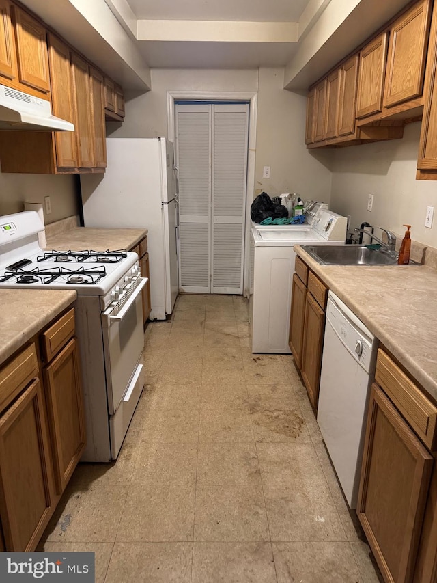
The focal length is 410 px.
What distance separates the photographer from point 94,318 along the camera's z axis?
181 centimetres

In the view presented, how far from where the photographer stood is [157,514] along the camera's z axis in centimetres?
171

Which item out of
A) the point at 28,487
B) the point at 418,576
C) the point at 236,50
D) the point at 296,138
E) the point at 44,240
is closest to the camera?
the point at 418,576

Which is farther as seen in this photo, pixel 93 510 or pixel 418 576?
pixel 93 510

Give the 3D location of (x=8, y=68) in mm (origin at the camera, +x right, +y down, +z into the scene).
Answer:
(-927, -982, 1797)

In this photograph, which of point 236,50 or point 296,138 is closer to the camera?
point 236,50

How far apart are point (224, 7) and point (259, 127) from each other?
128cm

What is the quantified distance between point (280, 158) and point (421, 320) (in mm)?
3084

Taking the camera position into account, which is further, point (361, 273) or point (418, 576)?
point (361, 273)

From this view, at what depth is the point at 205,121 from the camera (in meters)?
4.15

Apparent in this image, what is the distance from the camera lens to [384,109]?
6.84ft

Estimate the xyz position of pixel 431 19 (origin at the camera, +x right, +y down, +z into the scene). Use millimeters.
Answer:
(861, -1097, 1644)

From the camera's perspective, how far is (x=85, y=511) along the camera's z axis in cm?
173

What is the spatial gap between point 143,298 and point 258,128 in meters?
2.09

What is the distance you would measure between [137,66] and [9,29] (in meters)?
1.70

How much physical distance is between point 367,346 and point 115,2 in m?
2.54

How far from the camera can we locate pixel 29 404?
1.36m

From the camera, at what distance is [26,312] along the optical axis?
1454 mm

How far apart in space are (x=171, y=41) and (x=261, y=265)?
189 cm

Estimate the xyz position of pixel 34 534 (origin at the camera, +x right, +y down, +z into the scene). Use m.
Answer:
(-0.63, 0.83, 1.39)

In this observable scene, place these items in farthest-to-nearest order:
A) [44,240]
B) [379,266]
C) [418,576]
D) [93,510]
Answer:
[44,240]
[379,266]
[93,510]
[418,576]

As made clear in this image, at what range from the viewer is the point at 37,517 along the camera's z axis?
4.65ft

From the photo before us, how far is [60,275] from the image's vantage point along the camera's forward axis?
1910 mm
